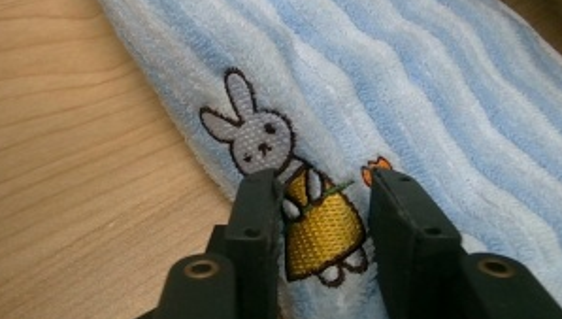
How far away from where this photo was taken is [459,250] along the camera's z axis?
72 millimetres

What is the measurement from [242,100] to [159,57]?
0.084 feet

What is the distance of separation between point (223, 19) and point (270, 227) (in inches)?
2.32

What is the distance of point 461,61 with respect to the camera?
14.1cm

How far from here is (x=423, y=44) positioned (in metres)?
0.140

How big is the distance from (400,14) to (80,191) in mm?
114

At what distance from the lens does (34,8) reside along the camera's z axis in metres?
0.142

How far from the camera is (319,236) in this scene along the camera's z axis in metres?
0.089

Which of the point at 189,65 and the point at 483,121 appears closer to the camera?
the point at 189,65

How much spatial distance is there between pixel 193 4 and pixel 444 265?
8.7cm

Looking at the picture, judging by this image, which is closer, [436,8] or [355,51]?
[355,51]

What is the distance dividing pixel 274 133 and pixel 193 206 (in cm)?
3.4

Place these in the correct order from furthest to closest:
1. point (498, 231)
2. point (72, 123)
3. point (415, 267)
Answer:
point (72, 123)
point (498, 231)
point (415, 267)

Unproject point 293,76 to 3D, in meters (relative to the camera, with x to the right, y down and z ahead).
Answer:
(0.003, -0.021, 0.105)

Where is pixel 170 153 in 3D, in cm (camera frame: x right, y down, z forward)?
(-3.2, -0.2, 12.0)

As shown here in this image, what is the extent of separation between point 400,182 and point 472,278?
2.8 centimetres

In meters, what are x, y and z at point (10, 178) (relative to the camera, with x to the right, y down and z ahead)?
(-0.073, 0.005, 0.109)

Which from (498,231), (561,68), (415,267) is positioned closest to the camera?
(415,267)

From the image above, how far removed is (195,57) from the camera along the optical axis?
0.102 metres

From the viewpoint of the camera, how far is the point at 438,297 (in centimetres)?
7.5

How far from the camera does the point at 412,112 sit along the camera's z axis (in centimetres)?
11.3

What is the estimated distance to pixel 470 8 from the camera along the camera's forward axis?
0.153 meters
